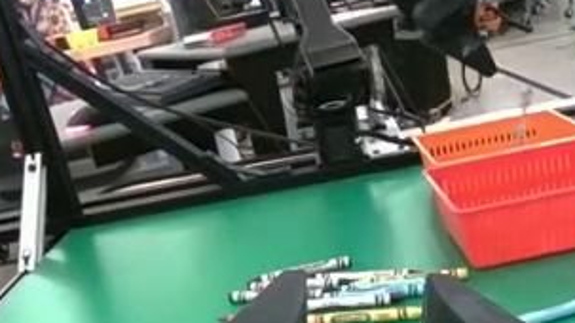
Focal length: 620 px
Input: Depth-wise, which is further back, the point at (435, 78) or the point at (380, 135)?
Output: the point at (435, 78)
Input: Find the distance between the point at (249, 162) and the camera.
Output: 97.0 centimetres
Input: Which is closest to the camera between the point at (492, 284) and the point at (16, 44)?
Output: the point at (492, 284)
